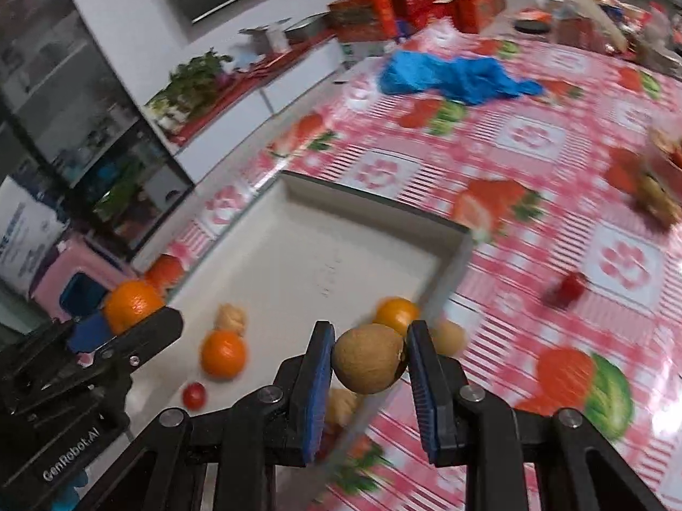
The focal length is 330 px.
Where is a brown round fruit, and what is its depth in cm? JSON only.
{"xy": [369, 360], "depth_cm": 10.4}
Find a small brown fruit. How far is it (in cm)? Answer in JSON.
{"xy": [450, 338], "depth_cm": 19.6}
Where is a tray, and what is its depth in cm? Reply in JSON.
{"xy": [312, 251], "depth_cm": 29.5}
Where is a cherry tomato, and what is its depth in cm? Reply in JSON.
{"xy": [195, 392], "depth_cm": 21.8}
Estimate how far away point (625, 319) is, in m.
0.182
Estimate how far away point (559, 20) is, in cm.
54.5
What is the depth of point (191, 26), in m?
1.250
